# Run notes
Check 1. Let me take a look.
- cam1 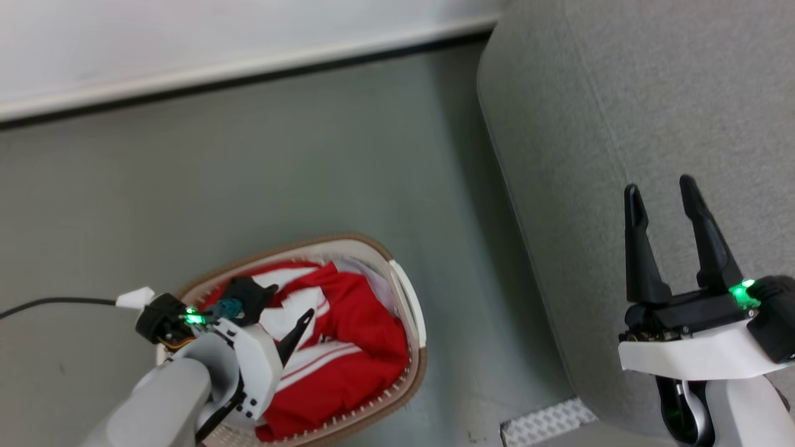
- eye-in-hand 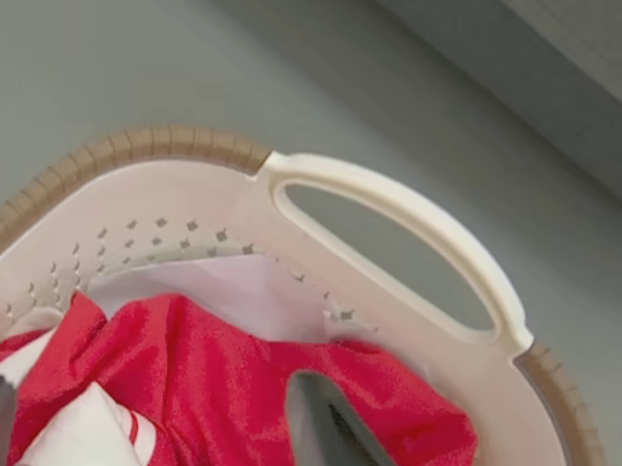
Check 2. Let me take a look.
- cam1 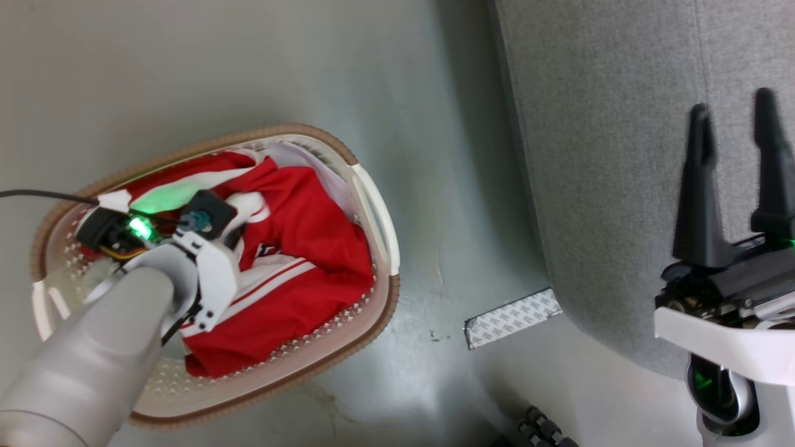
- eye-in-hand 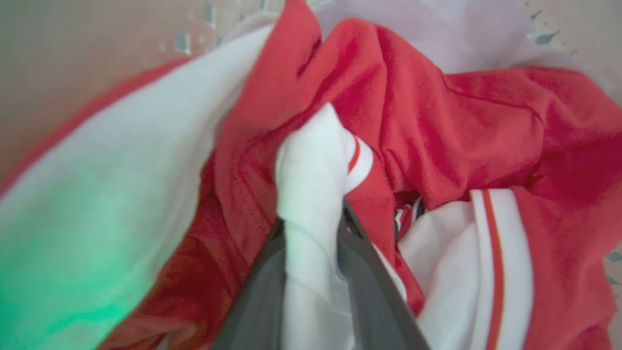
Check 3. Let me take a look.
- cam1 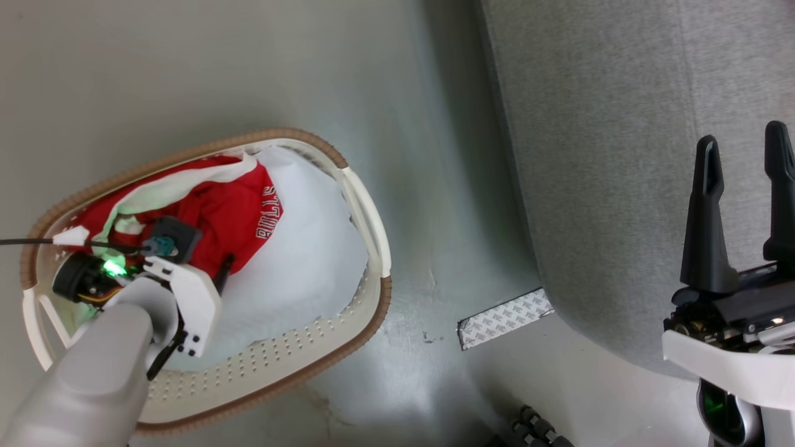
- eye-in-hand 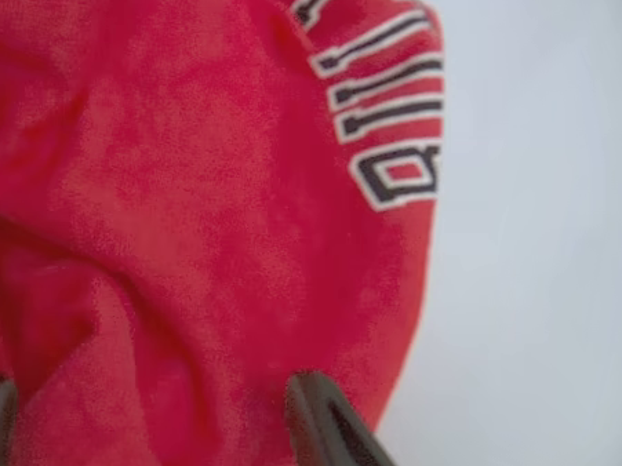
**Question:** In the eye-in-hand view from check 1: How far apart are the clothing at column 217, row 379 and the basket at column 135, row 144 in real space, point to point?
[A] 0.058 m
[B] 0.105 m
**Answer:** [B]

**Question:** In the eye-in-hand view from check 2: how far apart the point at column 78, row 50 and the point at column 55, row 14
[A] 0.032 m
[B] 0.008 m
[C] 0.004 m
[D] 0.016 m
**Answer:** [A]

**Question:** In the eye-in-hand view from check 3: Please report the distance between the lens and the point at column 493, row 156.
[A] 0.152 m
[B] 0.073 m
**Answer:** [A]

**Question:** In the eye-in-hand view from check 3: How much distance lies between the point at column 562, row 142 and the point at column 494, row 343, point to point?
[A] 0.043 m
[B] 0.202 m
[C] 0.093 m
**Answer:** [A]

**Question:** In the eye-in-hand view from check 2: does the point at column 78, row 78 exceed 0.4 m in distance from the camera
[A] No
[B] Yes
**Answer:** [A]

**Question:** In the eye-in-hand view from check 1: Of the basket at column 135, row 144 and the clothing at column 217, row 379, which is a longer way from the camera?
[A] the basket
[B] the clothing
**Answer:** [B]

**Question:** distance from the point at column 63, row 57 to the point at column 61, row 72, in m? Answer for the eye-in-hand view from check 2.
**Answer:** 0.010 m

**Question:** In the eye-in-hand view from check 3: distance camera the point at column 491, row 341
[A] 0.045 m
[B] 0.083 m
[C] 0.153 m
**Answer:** [C]

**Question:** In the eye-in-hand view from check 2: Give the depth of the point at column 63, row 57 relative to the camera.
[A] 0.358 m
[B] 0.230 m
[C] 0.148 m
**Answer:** [C]

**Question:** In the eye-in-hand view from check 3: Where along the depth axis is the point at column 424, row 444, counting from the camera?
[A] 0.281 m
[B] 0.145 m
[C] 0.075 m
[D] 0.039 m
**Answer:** [B]

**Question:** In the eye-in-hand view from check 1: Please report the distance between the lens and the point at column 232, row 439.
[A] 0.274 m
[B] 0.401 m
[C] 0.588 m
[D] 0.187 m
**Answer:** [A]

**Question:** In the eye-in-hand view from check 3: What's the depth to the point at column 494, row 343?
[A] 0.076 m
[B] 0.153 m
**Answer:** [B]

